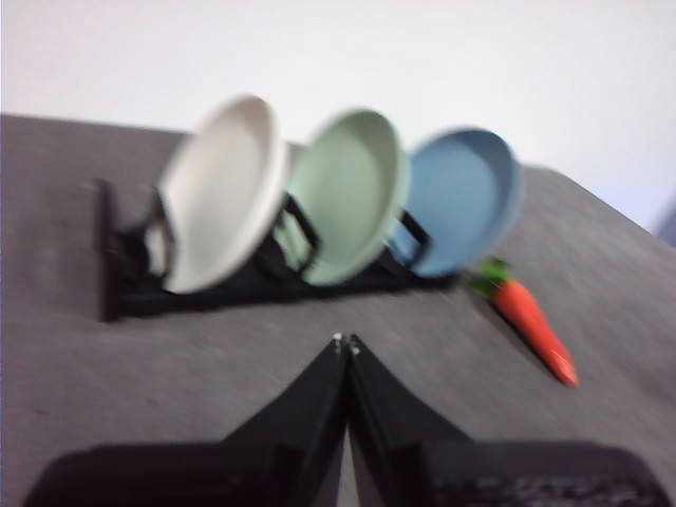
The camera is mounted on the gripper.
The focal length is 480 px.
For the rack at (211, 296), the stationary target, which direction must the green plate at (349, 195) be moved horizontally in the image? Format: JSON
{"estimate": "left"}

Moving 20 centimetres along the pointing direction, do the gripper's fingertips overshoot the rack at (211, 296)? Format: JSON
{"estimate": false}

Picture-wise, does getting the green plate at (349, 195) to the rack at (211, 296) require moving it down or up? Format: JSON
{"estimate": "down"}

